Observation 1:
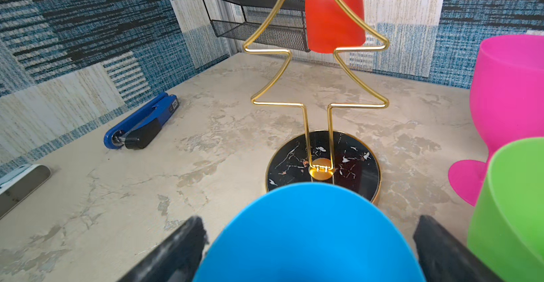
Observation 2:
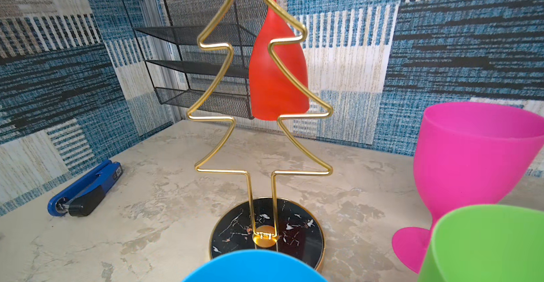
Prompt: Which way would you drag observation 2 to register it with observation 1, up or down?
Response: Up

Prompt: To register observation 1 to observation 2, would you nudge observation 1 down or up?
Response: Down

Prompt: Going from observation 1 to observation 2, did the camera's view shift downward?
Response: No

